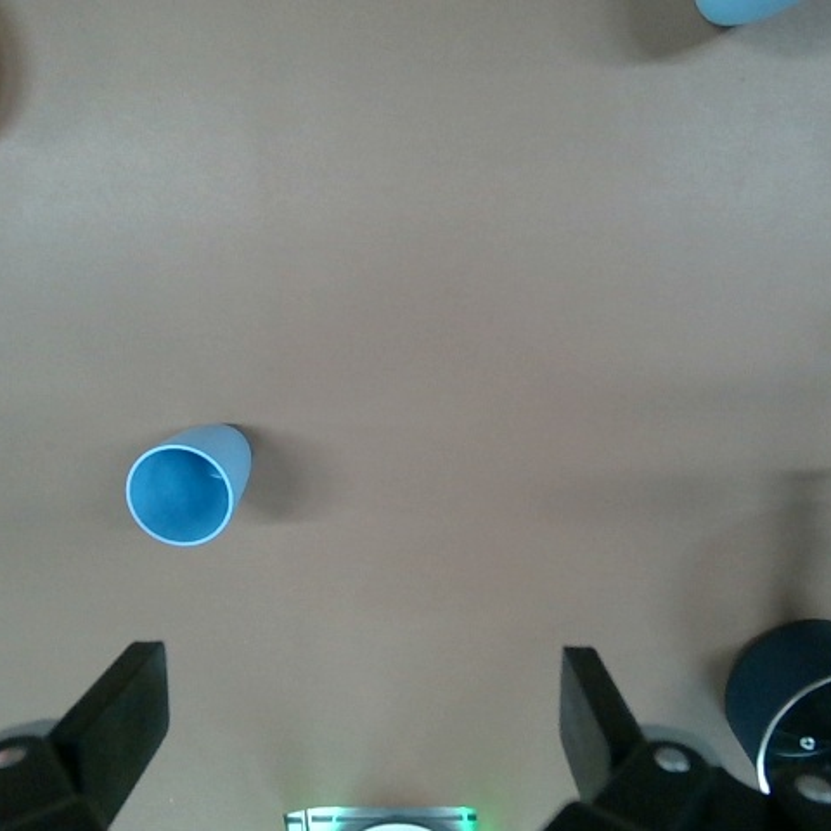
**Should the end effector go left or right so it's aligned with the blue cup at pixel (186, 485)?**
I'd say left.

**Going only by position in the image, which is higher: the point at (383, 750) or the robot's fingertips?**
The robot's fingertips are higher in the image.

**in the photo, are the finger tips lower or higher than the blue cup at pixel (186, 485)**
In the photo, the finger tips appear lower than the blue cup at pixel (186, 485).

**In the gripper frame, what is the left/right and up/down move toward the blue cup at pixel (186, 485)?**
It's 6.9 in to the left and 1.6 in down in the gripper's frame.

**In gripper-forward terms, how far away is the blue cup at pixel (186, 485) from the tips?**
The blue cup at pixel (186, 485): 15.3 in.

